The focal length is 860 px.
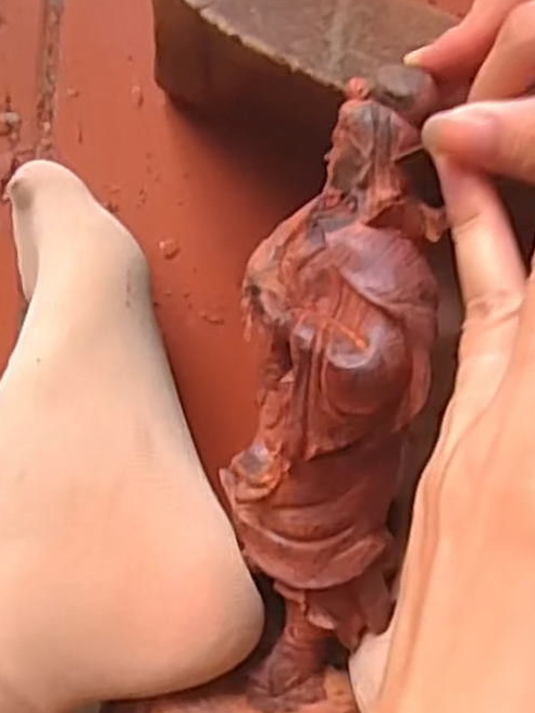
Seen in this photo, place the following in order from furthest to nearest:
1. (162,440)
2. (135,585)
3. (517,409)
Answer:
(162,440) > (135,585) > (517,409)

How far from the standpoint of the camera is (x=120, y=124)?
385 mm

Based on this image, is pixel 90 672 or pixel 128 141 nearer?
pixel 90 672

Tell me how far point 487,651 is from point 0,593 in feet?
0.517

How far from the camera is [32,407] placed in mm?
298

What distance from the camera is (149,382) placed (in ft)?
1.040

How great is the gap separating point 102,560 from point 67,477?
3.0cm

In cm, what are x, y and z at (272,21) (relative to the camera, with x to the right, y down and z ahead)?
(0.2, -10.6, 26.5)

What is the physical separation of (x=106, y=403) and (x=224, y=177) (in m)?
0.141

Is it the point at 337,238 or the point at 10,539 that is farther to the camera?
the point at 10,539

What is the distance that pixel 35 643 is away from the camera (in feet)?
0.885

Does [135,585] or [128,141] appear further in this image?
[128,141]

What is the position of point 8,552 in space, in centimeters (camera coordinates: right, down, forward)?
(-8.4, 6.3, 27.5)

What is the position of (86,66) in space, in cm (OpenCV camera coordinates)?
(-8.3, -13.3, 38.2)

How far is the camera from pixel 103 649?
0.271 meters

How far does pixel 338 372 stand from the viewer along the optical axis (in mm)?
234

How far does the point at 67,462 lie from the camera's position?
28.5 centimetres

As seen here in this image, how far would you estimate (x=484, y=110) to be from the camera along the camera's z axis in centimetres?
21.2

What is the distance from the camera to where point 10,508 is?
282mm

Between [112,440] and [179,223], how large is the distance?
0.135m

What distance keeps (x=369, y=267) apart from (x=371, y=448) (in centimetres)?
5.5

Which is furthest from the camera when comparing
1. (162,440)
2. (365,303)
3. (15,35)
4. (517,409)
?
(15,35)
